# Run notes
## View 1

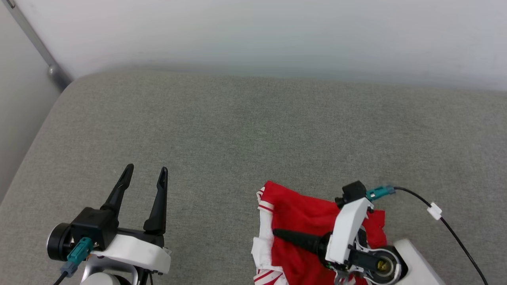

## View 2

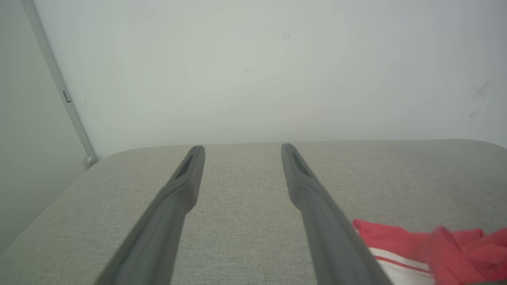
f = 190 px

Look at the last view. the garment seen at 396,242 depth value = 0.235 m
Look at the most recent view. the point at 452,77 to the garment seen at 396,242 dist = 0.696 m
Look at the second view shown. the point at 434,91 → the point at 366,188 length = 0.566 m
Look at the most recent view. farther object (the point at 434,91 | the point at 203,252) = the point at 434,91
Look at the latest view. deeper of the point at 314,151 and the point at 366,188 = the point at 314,151
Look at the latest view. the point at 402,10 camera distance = 0.520 m
